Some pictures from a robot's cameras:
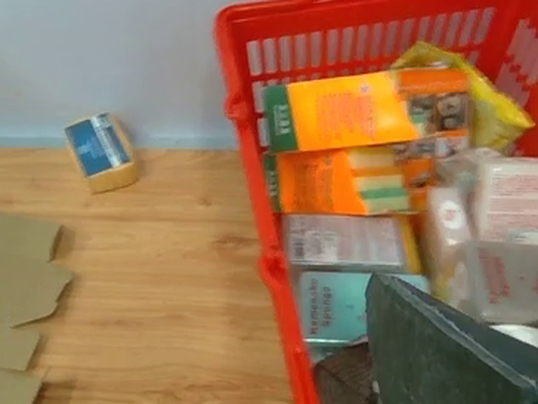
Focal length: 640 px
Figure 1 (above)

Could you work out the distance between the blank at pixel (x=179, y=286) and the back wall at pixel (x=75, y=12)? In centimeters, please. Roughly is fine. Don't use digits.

thirty-four centimetres

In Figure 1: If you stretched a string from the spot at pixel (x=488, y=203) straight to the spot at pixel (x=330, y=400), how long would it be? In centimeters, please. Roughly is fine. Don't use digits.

twenty-five centimetres

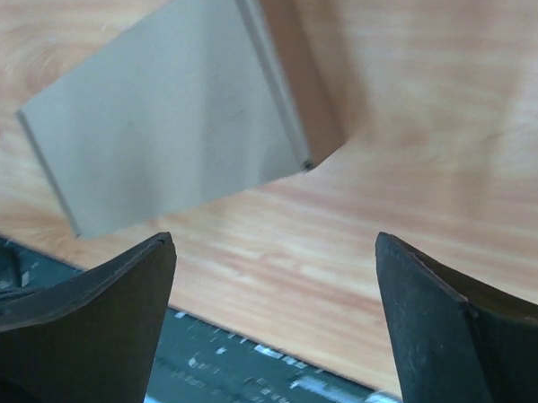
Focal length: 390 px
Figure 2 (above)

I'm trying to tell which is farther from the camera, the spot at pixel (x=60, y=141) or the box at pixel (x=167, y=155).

the spot at pixel (x=60, y=141)

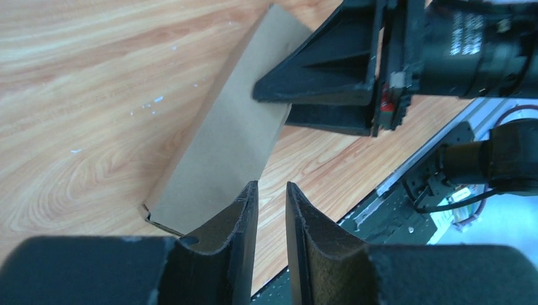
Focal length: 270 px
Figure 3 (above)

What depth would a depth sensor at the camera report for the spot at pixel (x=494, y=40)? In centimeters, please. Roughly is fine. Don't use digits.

fifteen centimetres

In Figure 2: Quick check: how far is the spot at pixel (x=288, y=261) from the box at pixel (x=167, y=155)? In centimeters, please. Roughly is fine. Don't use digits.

ten centimetres

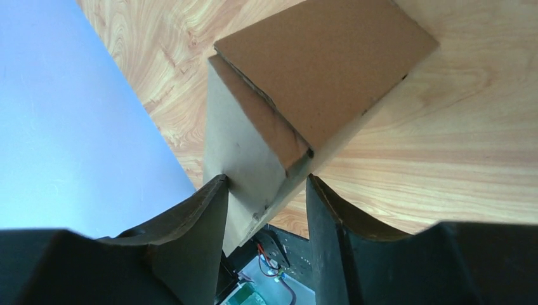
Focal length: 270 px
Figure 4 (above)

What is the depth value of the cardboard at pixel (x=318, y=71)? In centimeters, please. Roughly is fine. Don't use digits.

ten centimetres

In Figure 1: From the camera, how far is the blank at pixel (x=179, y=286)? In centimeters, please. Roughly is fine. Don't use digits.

seventy centimetres

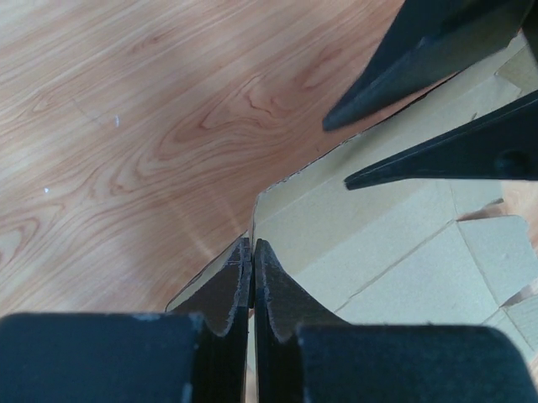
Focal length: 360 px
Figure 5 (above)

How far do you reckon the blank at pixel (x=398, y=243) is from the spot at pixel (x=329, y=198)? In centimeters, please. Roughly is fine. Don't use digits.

seven centimetres

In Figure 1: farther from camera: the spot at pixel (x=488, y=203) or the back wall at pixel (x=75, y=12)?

the back wall at pixel (x=75, y=12)

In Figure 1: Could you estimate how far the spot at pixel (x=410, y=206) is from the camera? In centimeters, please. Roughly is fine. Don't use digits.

sixty-six centimetres

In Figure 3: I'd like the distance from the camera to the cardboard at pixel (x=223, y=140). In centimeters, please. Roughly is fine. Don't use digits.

eighteen centimetres

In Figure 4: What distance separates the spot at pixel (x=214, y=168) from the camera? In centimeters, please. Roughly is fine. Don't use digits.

fifteen centimetres

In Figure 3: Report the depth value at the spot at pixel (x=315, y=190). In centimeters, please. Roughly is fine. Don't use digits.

thirty-two centimetres

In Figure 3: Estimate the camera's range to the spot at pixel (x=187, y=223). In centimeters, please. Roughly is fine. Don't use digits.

seventeen centimetres

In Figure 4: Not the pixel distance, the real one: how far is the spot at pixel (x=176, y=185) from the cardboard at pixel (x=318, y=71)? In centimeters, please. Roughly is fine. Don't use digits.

sixty-seven centimetres

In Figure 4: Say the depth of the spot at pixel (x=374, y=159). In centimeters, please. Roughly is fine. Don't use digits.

nineteen centimetres

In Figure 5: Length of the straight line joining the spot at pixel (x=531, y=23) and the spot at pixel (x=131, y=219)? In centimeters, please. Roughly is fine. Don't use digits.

twenty-three centimetres

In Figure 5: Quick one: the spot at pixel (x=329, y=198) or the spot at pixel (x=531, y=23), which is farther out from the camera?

the spot at pixel (x=329, y=198)

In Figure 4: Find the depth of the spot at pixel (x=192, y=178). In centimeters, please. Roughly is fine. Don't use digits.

sixty-seven centimetres

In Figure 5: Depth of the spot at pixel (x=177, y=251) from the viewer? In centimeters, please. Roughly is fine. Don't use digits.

twenty-five centimetres

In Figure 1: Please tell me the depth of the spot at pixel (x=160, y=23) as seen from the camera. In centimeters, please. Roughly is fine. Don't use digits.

seventy-three centimetres

